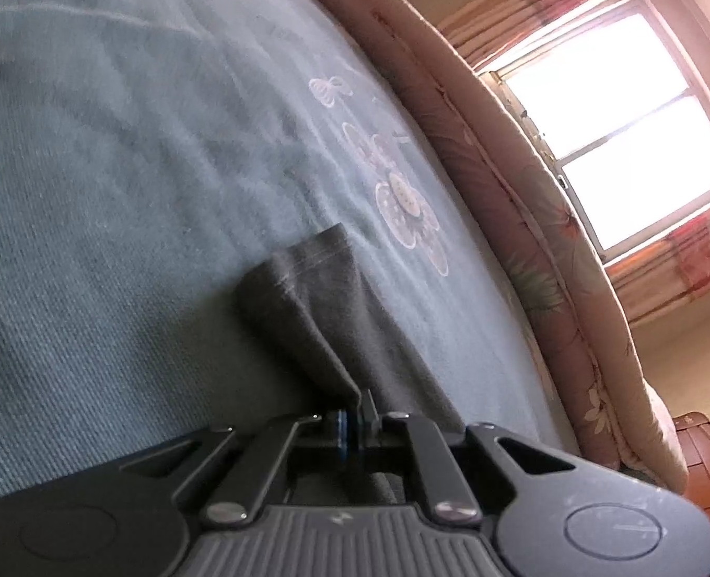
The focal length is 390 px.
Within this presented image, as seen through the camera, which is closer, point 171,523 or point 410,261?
point 171,523

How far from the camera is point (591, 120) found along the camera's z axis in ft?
6.377

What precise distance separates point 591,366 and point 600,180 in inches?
71.93

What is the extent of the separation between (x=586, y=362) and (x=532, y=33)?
6.519 feet

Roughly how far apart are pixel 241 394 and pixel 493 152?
0.795 m

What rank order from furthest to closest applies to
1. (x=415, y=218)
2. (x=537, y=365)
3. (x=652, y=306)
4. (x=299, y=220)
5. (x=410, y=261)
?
1. (x=652, y=306)
2. (x=537, y=365)
3. (x=415, y=218)
4. (x=410, y=261)
5. (x=299, y=220)

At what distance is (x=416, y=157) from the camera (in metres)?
0.526

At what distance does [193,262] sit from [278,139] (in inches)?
4.78

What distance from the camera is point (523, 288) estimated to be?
0.769 meters

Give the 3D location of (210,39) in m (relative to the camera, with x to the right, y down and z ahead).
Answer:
(-0.094, -0.168, 0.208)

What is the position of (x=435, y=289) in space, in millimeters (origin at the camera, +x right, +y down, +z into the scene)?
(67, 0, 320)

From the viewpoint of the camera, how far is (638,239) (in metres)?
1.956

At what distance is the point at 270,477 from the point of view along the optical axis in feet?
0.228

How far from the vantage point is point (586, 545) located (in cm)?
4.4

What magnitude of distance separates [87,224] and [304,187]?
0.136 m

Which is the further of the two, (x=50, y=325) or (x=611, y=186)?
(x=611, y=186)

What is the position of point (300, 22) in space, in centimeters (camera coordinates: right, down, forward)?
(-6.9, -35.6, 42.9)

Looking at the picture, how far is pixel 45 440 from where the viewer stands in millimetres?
62

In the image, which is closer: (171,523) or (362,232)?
(171,523)

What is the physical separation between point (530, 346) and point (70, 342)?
669mm

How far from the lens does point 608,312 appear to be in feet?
2.395

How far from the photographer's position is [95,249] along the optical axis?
9.5cm

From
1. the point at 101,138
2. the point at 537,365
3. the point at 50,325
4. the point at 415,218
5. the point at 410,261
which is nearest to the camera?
the point at 50,325
